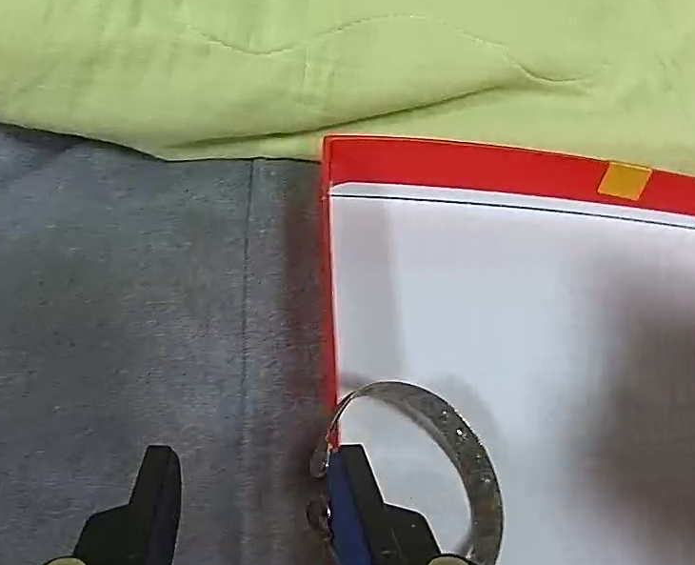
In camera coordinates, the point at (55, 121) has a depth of 21.1 cm.
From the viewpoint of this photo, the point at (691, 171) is 26.8 cm away.
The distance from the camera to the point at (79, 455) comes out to 15.5 cm.
